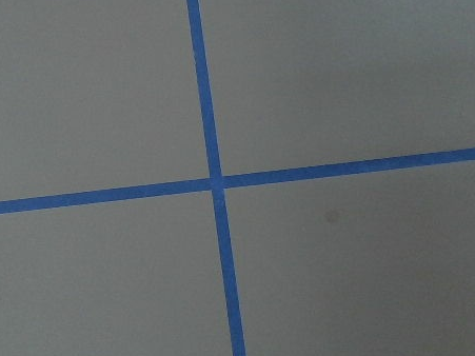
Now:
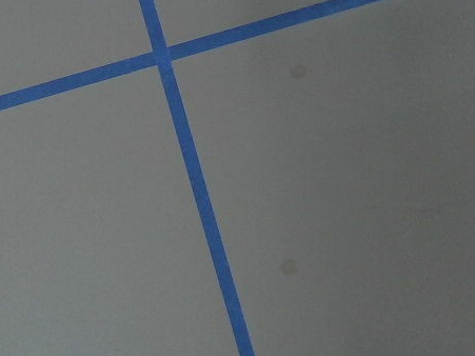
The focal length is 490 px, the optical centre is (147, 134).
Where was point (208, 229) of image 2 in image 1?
[234, 343]
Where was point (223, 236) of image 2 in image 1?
[247, 352]
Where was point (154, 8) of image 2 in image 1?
[216, 142]
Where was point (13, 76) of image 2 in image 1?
[88, 178]
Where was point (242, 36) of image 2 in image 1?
[288, 178]
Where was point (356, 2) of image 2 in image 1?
[388, 166]
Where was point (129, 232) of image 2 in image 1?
[164, 333]
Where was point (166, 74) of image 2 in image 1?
[218, 199]
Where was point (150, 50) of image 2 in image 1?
[207, 176]
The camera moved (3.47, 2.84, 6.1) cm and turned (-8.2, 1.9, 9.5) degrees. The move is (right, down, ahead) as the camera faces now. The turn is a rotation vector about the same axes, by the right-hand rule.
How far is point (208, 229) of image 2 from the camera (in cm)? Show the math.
Match in image 1: (234, 343)
Lens distortion: small
With the camera's turn undone = (234, 343) rotated by (8.2, -1.9, -9.5) degrees = (240, 249)
Parallax in x = 240 - 208 = 32 px
Pixels from centre = 240 - 147 = 93 px
Depth = (focal length * move right - pixels from centre * move ahead) / parallax = (490 * 3.47 - 93 * 6.1) / 32 = (1700.3 - 567.3) / 32 = 1133 / 32 = 35.4 cm
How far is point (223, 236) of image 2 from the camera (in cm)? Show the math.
Match in image 1: (247, 352)
Lens distortion: small
With the camera's turn undone = (247, 352) rotated by (8.2, -1.9, -9.5) degrees = (253, 255)
Parallax in x = 253 - 223 = 30 px
Pixels from centre = 253 - 147 = 106 px
Depth = (focal length * move right - pixels from centre * move ahead) / parallax = (490 * 3.47 - 106 * 6.1) / 30 = (1700.3 - 646.6) / 30 = 1053.7 / 30 = 35.1 cm
